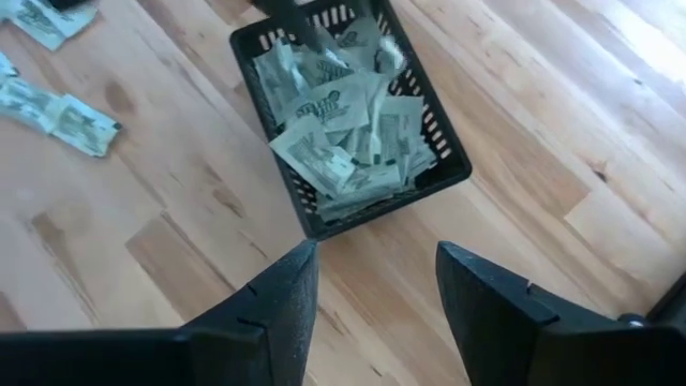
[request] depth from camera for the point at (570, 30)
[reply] 29.6 centimeters
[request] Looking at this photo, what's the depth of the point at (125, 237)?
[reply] 26.8 centimeters
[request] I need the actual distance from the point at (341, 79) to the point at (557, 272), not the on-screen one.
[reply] 21.3 centimeters
